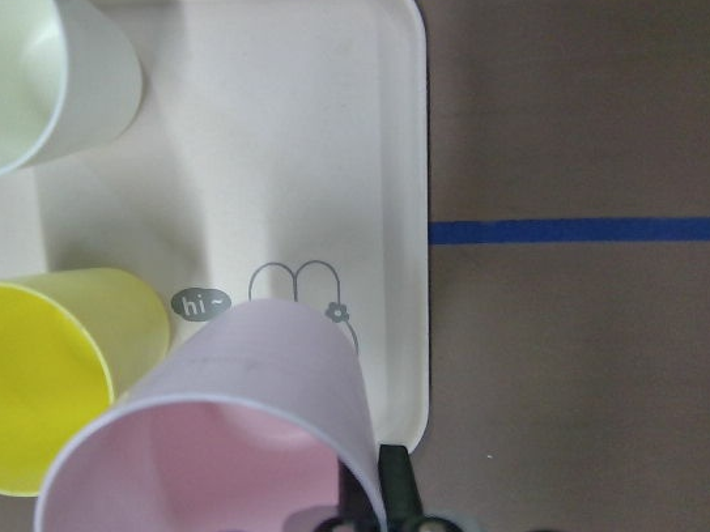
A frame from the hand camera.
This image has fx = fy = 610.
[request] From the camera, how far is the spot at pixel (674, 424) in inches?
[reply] 11.1 in
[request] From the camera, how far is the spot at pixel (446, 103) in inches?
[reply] 10.1 in
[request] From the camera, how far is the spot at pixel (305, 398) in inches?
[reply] 5.2 in
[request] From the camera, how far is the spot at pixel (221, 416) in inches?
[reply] 8.0 in
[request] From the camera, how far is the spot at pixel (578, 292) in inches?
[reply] 10.7 in
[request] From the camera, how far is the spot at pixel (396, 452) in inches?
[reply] 6.0 in
